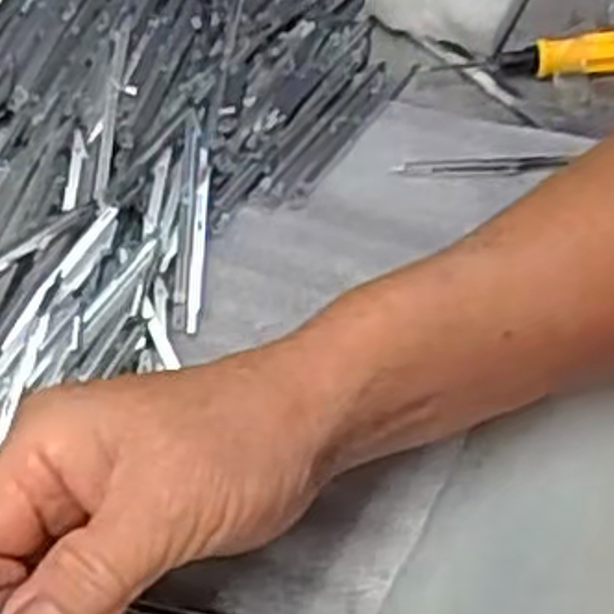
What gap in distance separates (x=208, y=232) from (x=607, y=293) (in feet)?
0.54

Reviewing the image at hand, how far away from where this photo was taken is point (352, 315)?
1.056ft

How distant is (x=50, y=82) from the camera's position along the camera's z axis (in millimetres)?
470

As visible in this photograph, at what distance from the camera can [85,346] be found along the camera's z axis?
1.352ft

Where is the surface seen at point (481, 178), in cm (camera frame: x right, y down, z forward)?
(6.8, -5.0, 47.2)

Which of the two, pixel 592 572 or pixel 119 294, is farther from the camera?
pixel 119 294

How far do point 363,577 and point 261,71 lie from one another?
8.86 inches

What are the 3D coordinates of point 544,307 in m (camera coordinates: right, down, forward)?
(0.067, 0.001, 0.341)

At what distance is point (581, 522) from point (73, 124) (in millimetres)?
240

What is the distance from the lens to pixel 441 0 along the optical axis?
50.0 centimetres

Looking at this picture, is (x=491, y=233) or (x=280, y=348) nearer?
(x=280, y=348)

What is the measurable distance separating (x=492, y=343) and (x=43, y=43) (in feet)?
0.80

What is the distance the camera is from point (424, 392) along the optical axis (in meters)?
0.33

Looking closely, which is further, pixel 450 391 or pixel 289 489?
pixel 450 391

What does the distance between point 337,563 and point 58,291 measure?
0.14m

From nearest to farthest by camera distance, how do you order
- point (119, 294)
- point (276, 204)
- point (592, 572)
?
point (592, 572), point (119, 294), point (276, 204)

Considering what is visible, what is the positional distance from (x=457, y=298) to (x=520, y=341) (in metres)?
0.02

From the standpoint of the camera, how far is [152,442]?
0.28 m

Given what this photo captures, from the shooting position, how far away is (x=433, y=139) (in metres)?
0.49

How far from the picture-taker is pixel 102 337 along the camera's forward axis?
1.353ft

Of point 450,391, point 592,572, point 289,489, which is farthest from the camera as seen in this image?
point 592,572

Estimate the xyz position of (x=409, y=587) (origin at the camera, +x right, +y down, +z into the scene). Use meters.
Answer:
(0.032, 0.087, 0.367)

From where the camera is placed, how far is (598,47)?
49.6 cm
